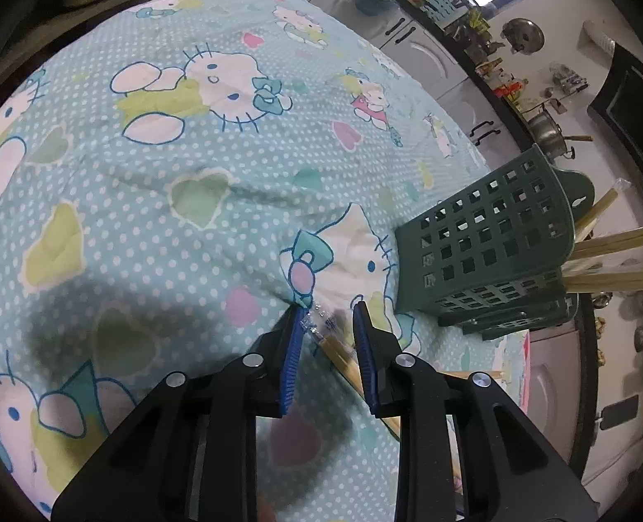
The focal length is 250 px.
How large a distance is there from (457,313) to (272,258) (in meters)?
0.145

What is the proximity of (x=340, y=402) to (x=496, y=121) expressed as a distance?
1.107 meters

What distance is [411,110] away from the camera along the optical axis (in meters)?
0.312

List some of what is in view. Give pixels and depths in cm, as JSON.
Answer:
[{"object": "green perforated utensil basket", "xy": [485, 254], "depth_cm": 12.1}, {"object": "blue Hello Kitty cloth", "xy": [179, 188], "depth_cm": 9.8}]

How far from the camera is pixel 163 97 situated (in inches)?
4.00

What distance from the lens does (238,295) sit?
4.04 inches

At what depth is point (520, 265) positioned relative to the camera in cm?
9.9

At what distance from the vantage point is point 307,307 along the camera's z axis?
4.74 inches

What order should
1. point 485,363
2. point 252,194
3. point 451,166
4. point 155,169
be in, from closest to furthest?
point 155,169
point 252,194
point 485,363
point 451,166

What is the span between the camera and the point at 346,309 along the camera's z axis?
0.134m

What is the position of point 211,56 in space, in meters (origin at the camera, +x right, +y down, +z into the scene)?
(-0.082, -0.150, 0.129)

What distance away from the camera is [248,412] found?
6.0 cm

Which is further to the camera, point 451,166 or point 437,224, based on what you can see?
point 451,166

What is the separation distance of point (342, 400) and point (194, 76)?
0.211 m

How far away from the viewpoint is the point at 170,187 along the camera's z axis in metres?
0.095

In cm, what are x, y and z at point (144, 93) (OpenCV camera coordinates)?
(-10.1, -9.4, 9.4)

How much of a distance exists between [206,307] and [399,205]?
16.5 cm

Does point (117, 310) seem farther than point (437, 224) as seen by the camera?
No
